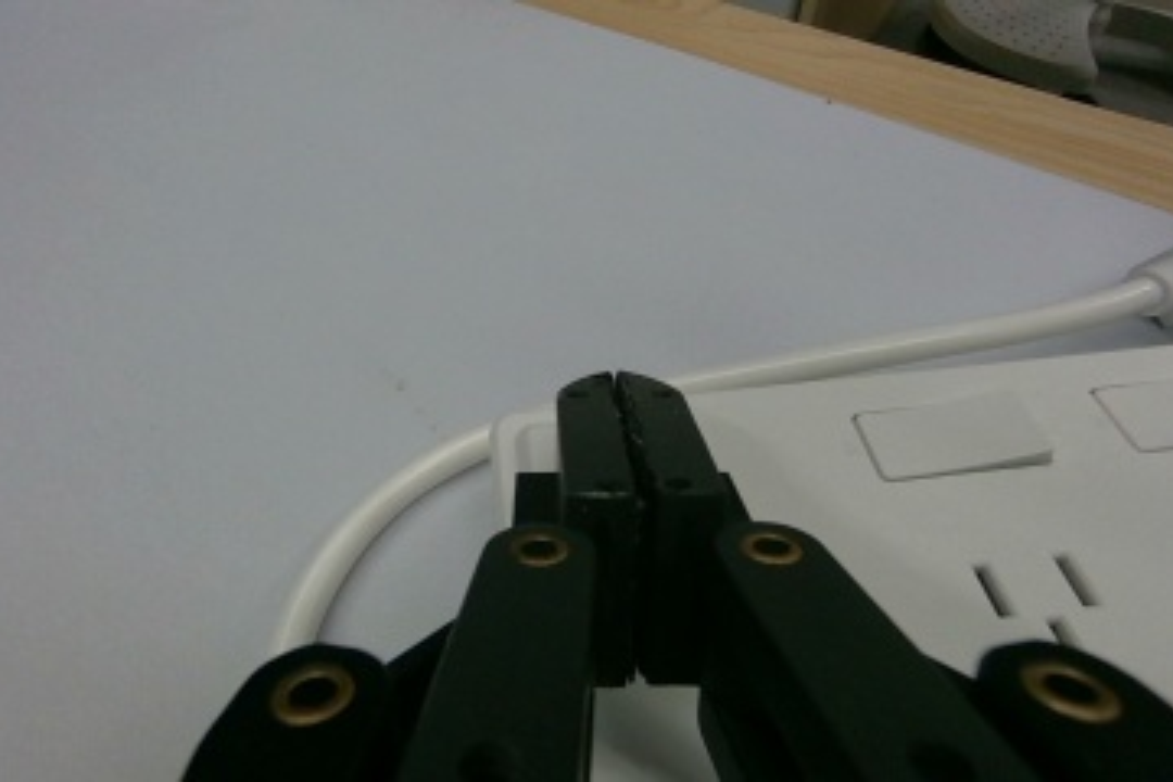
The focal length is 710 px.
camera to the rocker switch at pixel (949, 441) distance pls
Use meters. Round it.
Approximately 0.12 m.
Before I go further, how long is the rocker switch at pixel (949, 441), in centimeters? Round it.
I'd say 3 cm.
